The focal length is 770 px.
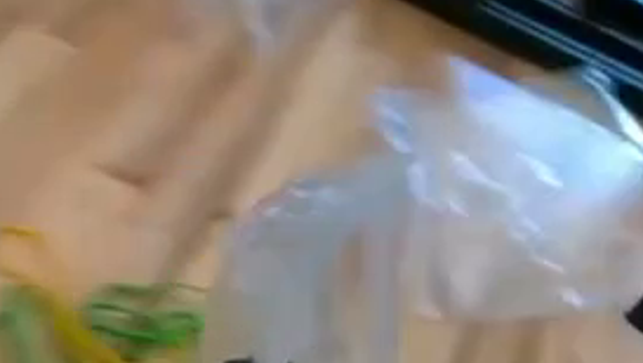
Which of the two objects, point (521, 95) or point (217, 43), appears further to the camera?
point (521, 95)

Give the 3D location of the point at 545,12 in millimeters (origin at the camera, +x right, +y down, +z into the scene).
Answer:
(166, -126, 644)

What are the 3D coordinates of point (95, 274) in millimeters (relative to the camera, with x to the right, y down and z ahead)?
(-109, 44, 354)

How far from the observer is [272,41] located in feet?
1.748

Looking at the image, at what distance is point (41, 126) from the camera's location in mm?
407

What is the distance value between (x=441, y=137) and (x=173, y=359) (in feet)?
0.839

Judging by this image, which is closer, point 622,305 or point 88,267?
point 88,267

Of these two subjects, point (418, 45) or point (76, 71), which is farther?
point (418, 45)

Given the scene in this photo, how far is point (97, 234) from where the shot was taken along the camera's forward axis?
0.371 m

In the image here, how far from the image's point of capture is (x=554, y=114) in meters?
0.580

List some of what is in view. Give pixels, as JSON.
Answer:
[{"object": "clear plastic bag", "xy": [451, 229]}]

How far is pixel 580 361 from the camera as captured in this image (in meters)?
0.433

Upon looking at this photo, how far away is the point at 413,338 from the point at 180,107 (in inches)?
7.46

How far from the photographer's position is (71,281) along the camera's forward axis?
34.6cm

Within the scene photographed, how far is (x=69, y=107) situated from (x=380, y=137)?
0.640ft

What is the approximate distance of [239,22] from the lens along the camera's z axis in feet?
1.755

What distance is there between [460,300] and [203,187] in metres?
0.153

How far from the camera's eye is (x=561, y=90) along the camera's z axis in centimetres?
60.4
